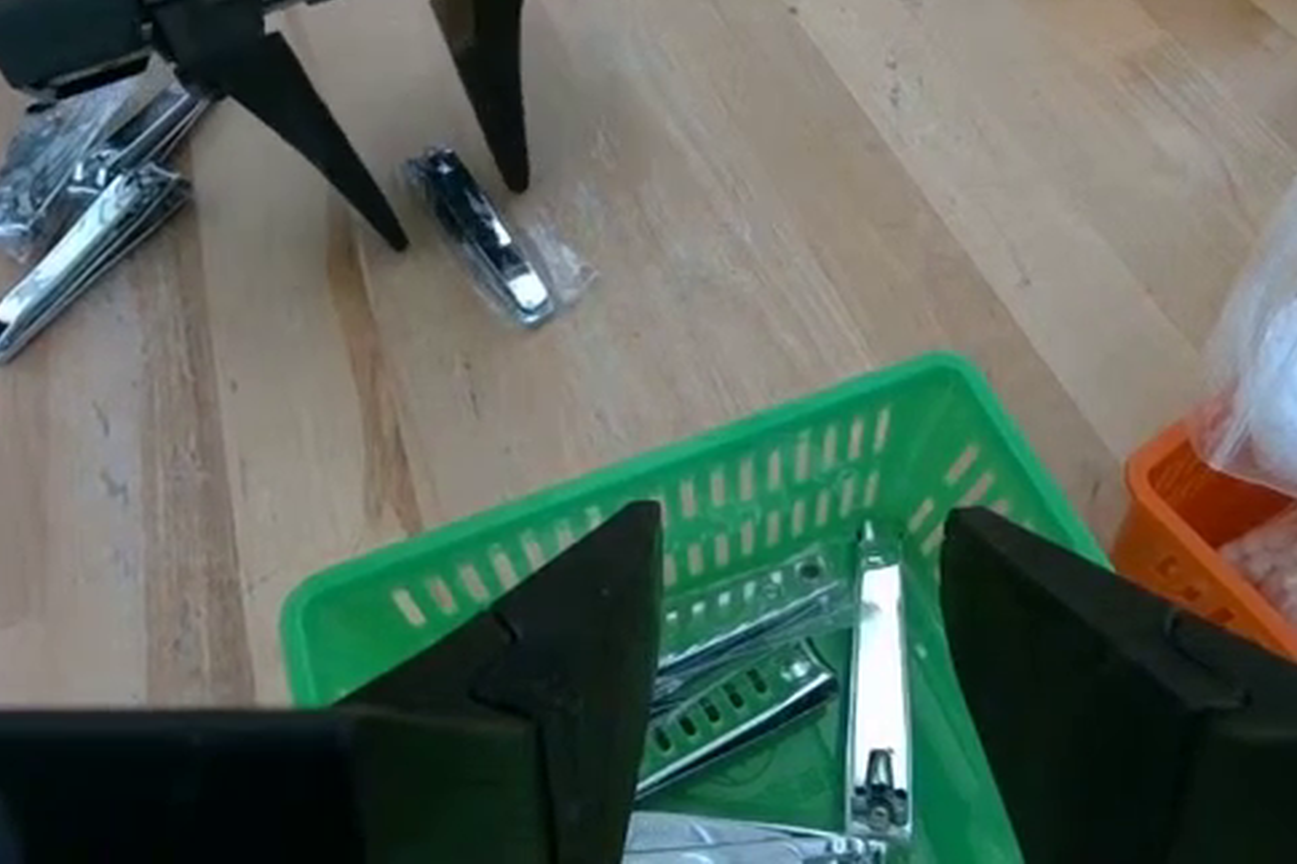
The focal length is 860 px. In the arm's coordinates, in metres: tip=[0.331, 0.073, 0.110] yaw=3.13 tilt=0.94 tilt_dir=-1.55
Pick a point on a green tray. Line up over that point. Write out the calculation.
Green tray: at (736, 490)
Spot straight below the gripper: (774, 722)
Offset right in the image ≈ -0.007 m
Offset up in the image ≈ 0.041 m
Image right, in the arm's axes = (cos(yaw), sin(yaw)) = (cos(3.13), sin(3.13)) = (-1.000, 0.012)
Image up, in the arm's axes = (-sin(yaw), cos(yaw)) = (-0.012, -1.000)
Move = offset right × image right + offset up × image up = -0.007 × (-1.000, 0.012) + 0.041 × (-0.012, -1.000) = (0.007, -0.041) m
Target = tip + move = (0.331, 0.073) + (0.007, -0.041) = (0.338, 0.032) m
Length of the move = √(0.007² + (-0.041)²) = 0.042 m
Lined up before moving (within 0.02 m)? 0.042 ≥ 0.02, so no
